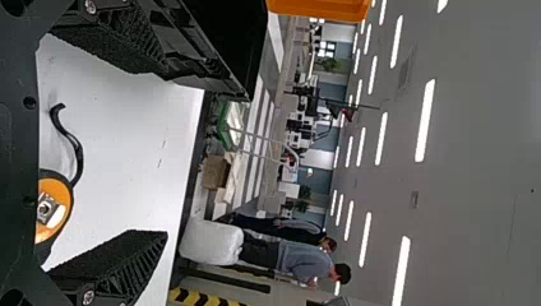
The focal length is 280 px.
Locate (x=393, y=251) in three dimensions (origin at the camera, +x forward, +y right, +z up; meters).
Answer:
(4.679, 2.091, -1.705)

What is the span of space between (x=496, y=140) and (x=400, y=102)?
3.52 meters

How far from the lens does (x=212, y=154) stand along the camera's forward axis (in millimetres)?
2908

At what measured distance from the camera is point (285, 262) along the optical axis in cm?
316.1

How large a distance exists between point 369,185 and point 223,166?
5.40 meters

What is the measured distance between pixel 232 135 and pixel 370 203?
4904 millimetres

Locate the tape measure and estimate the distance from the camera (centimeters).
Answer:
(54, 207), 25.8 centimeters

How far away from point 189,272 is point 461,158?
10.385 feet

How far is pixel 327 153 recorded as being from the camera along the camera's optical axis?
39.710 feet

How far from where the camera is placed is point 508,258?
7.205ft

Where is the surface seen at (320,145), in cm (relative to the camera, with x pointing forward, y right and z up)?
(1217.0, 220.5, 25.5)

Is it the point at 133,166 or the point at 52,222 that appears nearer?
the point at 52,222

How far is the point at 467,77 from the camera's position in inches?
132.05

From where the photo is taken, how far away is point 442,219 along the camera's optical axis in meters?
3.31

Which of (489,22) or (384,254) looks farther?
(384,254)

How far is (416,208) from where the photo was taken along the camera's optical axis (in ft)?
13.39

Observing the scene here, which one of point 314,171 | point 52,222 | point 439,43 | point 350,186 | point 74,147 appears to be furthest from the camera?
point 314,171

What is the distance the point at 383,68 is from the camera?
26.216 ft
